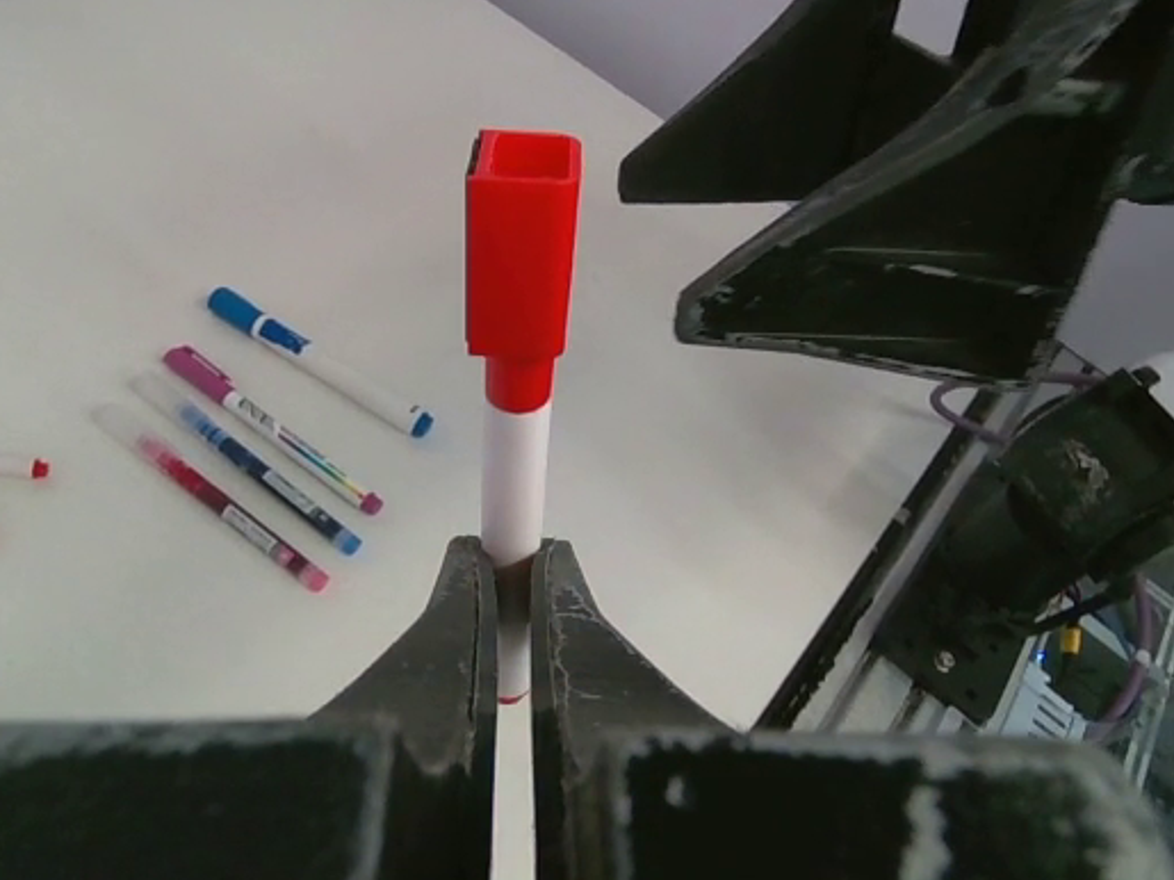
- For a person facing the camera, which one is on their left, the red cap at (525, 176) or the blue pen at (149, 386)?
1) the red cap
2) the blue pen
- 1
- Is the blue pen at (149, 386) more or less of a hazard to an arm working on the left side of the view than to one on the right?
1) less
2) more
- 2
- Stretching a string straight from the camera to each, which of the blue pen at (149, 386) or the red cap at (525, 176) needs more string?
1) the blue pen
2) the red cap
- 1
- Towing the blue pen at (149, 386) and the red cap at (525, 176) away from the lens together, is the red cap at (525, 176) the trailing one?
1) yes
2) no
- 1
